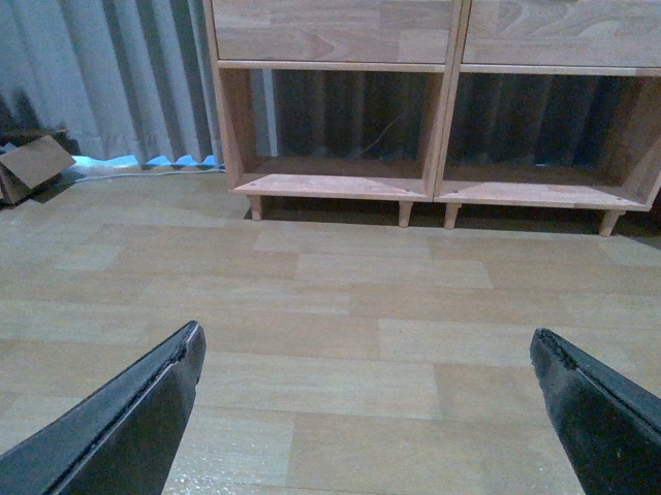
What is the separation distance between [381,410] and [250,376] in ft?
0.799

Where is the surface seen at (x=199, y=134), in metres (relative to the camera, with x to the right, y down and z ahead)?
(-0.514, -0.469, 1.623)

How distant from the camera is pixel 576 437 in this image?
0.277ft

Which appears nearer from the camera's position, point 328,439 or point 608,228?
point 328,439

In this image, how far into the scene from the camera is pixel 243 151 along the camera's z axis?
1300 millimetres

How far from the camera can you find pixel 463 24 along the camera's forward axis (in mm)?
952

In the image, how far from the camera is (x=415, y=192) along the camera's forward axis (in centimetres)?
125.0

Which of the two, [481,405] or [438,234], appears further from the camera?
[438,234]

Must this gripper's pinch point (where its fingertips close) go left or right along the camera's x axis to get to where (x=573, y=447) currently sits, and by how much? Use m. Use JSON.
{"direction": "right", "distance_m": 0.042}

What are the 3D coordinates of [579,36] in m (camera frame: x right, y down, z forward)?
(0.583, -0.507, 0.953)

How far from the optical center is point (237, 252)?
1113mm

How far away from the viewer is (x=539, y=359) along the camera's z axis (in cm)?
9.8

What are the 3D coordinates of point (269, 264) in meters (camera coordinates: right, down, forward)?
(-0.158, 0.029, 1.066)

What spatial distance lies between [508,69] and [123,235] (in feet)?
3.689

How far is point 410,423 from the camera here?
2.229 ft

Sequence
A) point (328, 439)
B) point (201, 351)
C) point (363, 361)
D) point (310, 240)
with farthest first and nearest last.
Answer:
point (310, 240) → point (363, 361) → point (328, 439) → point (201, 351)

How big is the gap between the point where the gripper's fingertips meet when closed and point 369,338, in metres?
0.763

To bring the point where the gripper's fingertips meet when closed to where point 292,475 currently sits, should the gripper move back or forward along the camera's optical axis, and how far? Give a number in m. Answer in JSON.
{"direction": "forward", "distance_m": 0.499}

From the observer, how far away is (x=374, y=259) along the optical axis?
109.0 cm

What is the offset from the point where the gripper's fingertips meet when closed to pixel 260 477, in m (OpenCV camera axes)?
(-0.110, 0.307, 0.496)

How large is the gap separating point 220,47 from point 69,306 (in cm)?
71.3

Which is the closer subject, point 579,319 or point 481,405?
point 481,405

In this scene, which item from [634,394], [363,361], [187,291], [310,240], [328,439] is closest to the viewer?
[634,394]

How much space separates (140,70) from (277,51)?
0.735 m

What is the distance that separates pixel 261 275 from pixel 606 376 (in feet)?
3.189

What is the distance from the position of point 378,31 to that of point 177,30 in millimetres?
793

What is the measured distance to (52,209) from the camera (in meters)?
1.321
